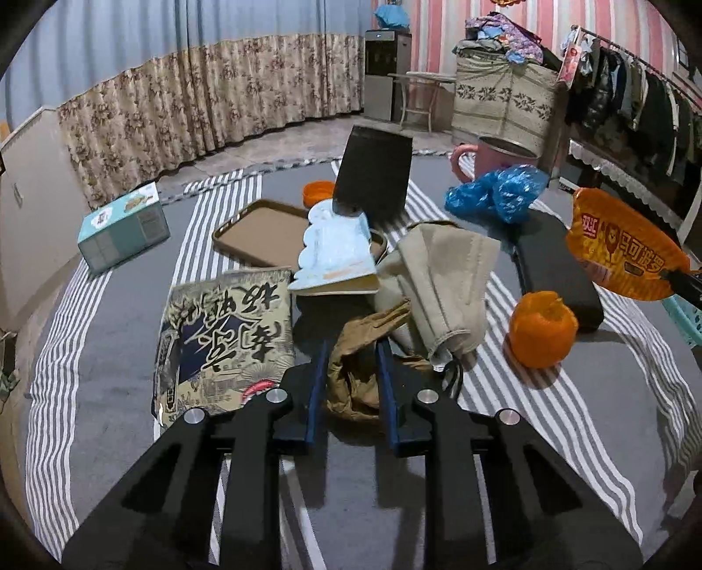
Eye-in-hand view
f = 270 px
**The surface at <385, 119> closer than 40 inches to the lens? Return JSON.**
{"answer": false}

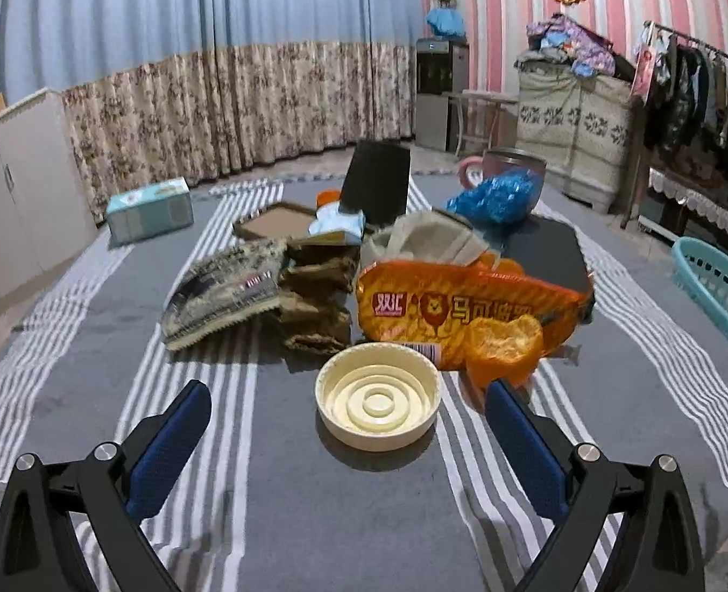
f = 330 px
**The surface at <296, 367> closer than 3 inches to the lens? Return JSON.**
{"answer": false}

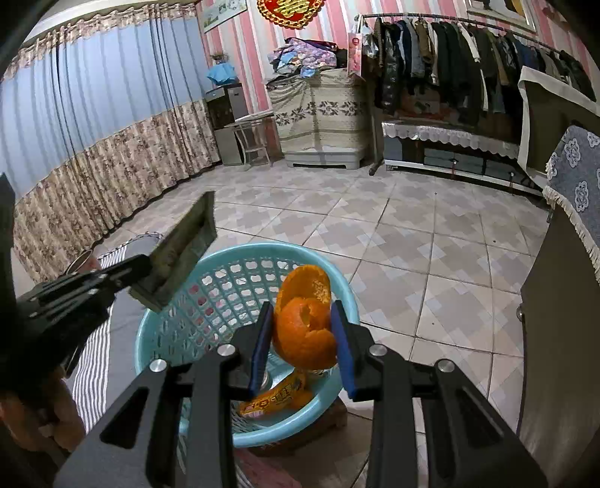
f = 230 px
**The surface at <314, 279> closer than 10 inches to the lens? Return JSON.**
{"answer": true}

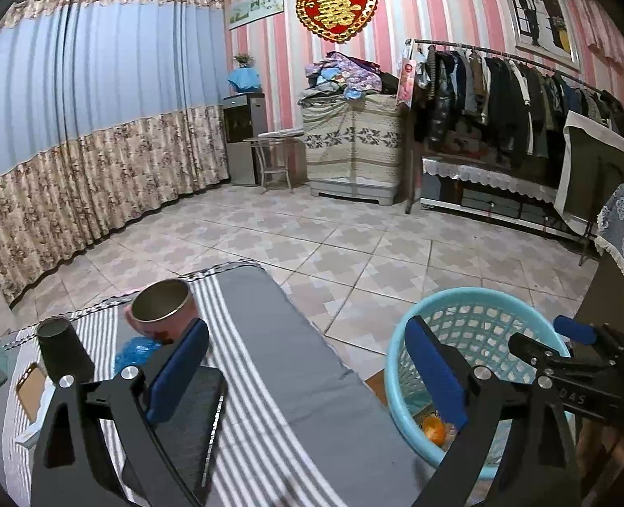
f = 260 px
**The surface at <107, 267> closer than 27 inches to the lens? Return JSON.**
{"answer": false}

